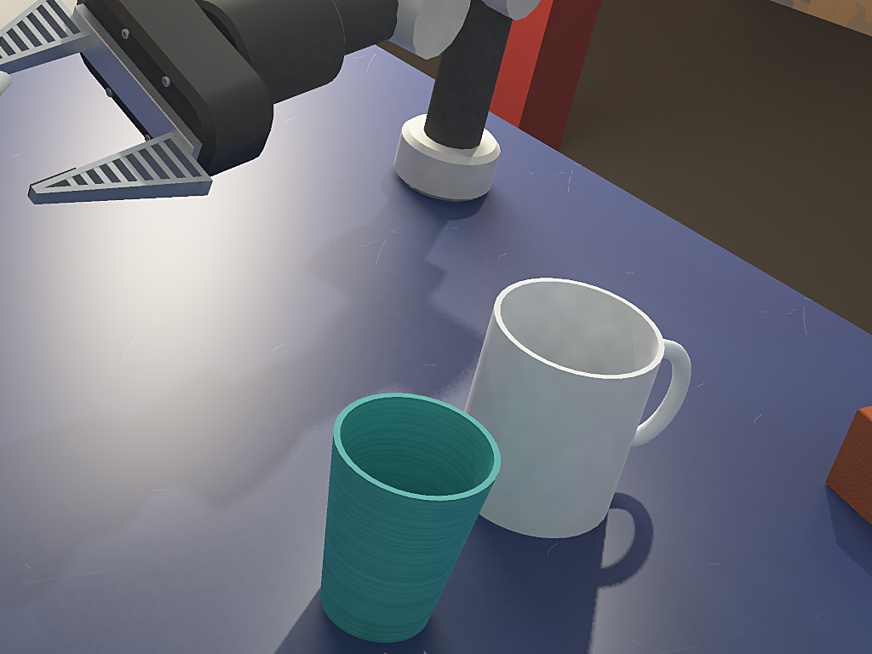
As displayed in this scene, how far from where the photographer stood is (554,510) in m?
0.837

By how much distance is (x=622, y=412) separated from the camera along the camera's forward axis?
813mm

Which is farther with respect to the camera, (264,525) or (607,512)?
(607,512)

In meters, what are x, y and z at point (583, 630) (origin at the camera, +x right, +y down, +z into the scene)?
(0.072, 0.147, 0.794)

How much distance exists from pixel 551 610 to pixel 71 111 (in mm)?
523

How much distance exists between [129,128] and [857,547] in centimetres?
55.3

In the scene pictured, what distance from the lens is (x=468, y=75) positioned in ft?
3.577

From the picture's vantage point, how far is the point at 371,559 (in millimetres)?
724

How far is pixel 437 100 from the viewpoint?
1.110 meters

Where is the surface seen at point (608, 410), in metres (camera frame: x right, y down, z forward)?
(0.085, 0.041, 0.806)

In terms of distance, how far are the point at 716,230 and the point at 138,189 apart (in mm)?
1894

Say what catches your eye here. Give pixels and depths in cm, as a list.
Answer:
- mug (565, 410): 80.2 cm

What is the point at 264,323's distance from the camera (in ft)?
3.133

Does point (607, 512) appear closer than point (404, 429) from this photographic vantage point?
No

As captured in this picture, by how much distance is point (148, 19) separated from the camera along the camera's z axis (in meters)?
0.802

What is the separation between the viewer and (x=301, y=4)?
2.763ft

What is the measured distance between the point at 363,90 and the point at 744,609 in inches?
22.28

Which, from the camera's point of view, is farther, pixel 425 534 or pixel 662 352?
pixel 662 352
